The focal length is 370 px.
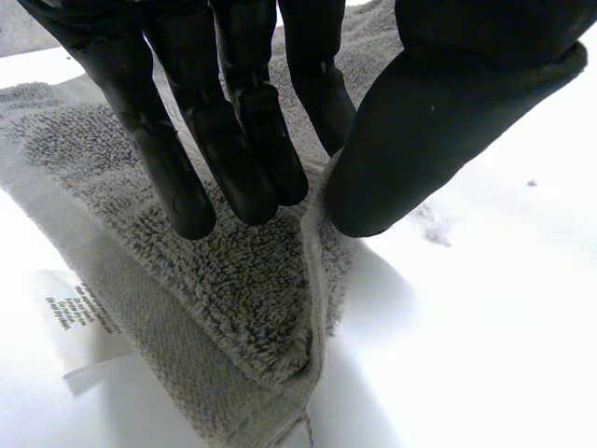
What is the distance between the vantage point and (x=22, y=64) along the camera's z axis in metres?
0.518
